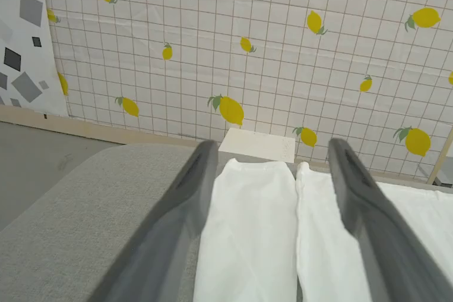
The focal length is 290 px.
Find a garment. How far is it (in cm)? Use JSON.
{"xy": [246, 279], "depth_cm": 24.5}
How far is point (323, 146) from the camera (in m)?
0.95
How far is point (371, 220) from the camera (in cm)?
9.2
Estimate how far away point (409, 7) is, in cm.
74.9
